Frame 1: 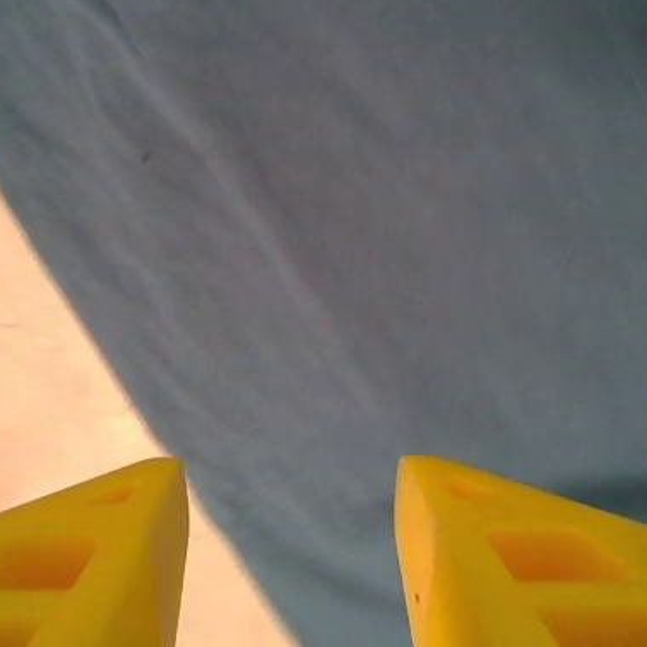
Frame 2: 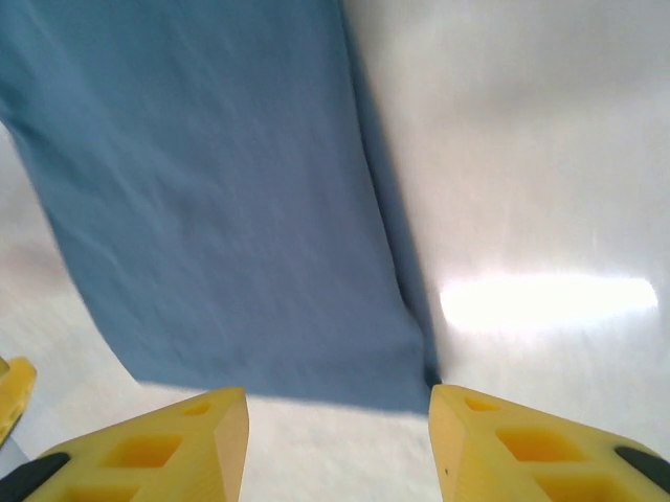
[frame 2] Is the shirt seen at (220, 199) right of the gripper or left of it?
The shirt seen at (220, 199)? left.

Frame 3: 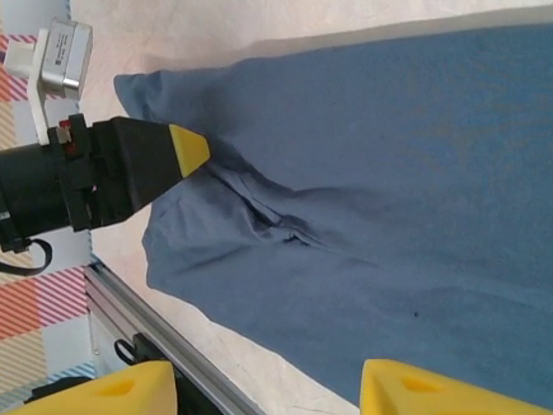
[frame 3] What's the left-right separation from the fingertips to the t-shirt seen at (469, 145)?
Around 9.3 centimeters right.

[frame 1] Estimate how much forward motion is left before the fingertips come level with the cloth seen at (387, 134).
It's 9.0 centimeters.

